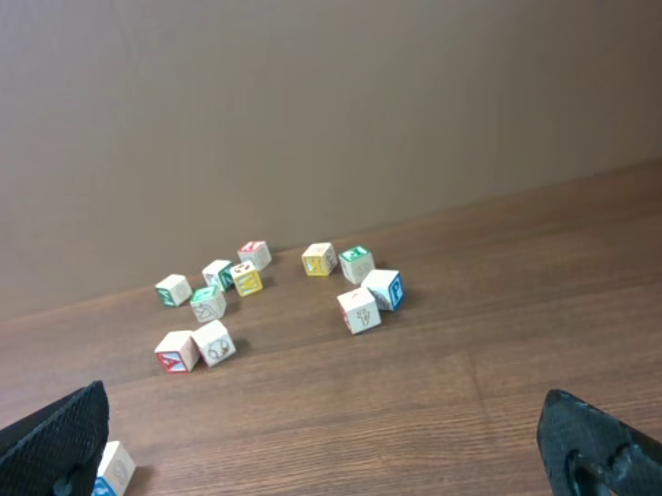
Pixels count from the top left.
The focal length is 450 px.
- the bee cube at 357,302 distance from fingertips: 33 cm
